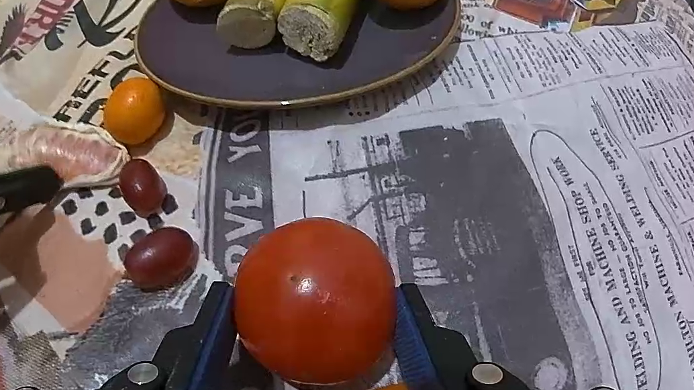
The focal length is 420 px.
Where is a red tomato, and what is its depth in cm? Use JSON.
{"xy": [313, 293], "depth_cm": 9.8}
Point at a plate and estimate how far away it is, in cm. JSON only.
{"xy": [388, 45], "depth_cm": 21.0}
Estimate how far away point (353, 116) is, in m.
0.191
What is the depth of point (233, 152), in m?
0.185
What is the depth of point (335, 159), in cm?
17.9
